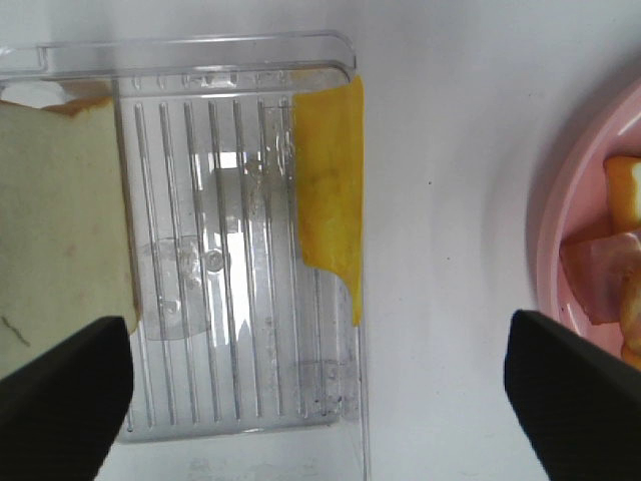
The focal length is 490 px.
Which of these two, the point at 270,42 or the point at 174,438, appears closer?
the point at 270,42

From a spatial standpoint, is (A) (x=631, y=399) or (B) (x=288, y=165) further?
(B) (x=288, y=165)

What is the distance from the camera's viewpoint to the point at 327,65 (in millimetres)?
185

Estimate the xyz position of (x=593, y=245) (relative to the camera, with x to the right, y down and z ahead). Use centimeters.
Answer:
(12.8, 1.2, 23.2)

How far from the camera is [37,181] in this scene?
165 mm

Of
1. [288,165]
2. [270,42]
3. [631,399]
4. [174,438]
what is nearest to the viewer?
[631,399]

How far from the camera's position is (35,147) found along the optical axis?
0.164 metres

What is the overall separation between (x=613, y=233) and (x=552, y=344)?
16.7 cm

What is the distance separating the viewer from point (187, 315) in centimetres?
24.8

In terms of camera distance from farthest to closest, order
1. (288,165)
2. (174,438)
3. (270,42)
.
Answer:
1. (174,438)
2. (288,165)
3. (270,42)

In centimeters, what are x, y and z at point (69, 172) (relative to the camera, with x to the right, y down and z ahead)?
(-9.3, -1.7, 18.6)

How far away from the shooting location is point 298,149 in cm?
23.3

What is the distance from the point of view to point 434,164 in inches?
9.57

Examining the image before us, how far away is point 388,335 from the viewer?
0.843 ft

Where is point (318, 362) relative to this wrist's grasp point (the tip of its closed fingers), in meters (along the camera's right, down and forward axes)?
(0.000, 0.043, 0.136)

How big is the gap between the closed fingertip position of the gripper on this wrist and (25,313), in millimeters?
100

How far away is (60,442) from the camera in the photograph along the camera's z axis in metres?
0.090

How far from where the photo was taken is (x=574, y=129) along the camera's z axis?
244 millimetres

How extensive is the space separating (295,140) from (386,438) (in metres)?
0.165

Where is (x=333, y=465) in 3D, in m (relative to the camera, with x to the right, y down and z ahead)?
(0.008, 0.133, 0.268)

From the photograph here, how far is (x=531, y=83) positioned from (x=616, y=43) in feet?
0.145

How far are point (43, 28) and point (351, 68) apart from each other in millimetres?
142

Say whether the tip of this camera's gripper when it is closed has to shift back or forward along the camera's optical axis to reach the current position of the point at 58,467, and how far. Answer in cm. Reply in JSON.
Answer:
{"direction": "back", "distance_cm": 3.2}

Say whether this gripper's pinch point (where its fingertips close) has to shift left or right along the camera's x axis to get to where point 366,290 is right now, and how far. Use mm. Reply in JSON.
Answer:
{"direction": "right", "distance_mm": 24}

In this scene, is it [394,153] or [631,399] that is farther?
[394,153]

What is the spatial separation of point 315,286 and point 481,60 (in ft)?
0.443

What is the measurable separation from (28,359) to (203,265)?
9.6 centimetres
